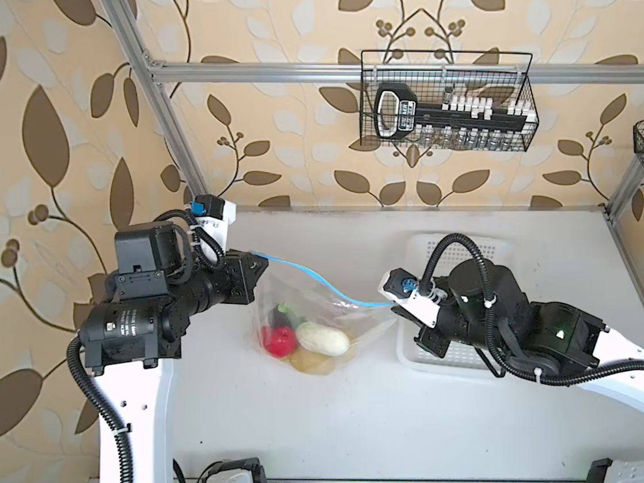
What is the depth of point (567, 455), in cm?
82.8
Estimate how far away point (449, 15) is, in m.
0.854
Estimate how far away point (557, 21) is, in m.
0.864
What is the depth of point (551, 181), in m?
1.188
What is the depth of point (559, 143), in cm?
109.1
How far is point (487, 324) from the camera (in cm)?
47.2
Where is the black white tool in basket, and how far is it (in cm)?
(397, 116), 85.7 cm
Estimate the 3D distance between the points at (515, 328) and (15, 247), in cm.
71.5
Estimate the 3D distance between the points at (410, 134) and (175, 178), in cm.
64.7
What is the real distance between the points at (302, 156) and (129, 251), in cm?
72.5
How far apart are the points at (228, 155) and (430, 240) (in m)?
0.580
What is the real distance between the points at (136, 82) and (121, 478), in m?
0.864
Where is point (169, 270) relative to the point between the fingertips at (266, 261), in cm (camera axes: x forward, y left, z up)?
-17.8, 5.9, -0.5
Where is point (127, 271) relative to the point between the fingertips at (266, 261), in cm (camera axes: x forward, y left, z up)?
-20.8, 8.9, -0.5
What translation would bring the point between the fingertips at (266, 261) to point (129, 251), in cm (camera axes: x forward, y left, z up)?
-21.1, 8.4, 1.6
